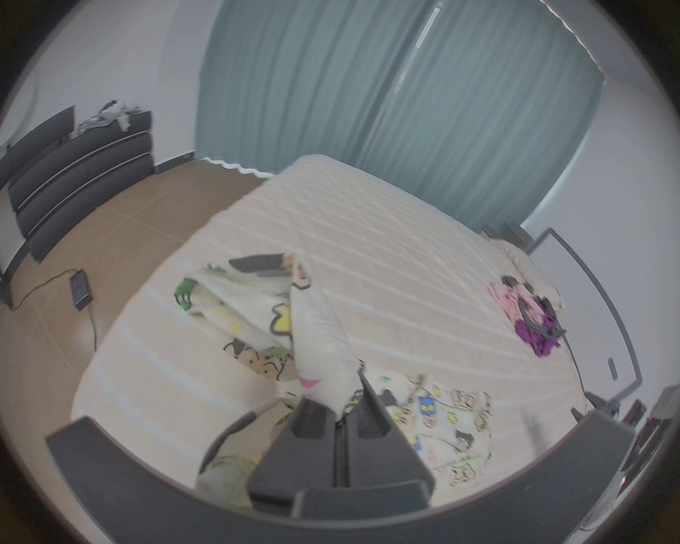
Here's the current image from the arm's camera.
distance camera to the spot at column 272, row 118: 1169 millimetres
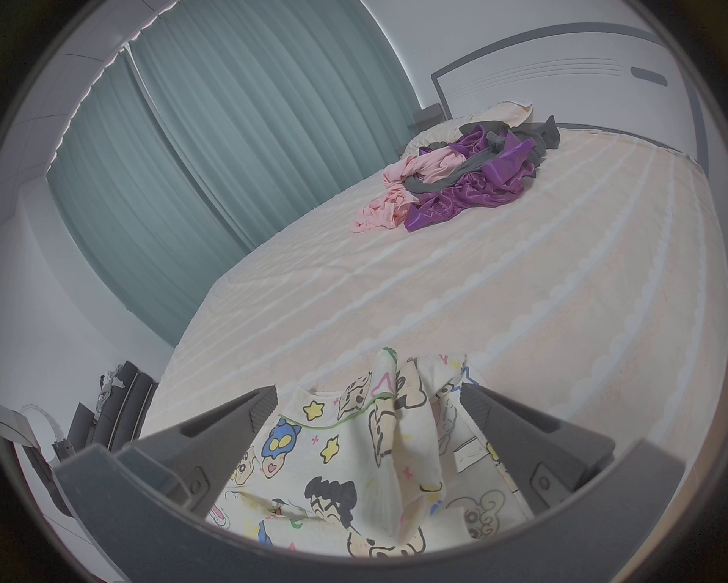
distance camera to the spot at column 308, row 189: 1330 millimetres
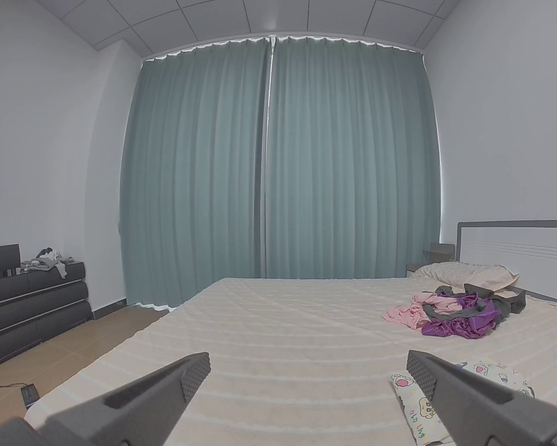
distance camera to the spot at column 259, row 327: 726 millimetres
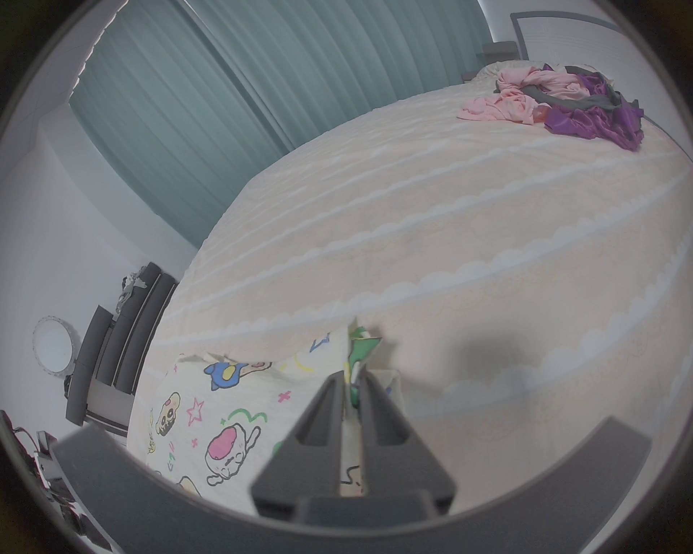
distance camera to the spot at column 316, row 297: 169 millimetres
